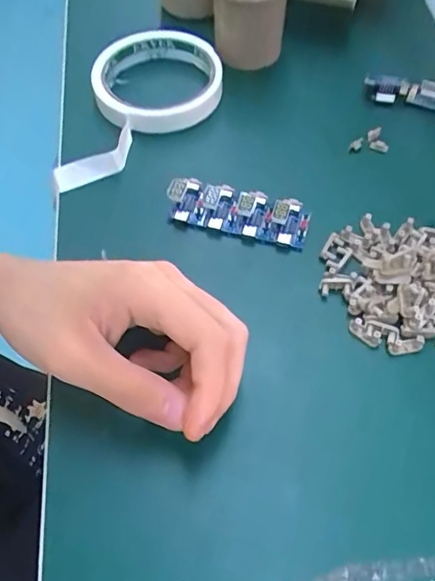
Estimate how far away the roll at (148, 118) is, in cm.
34.1
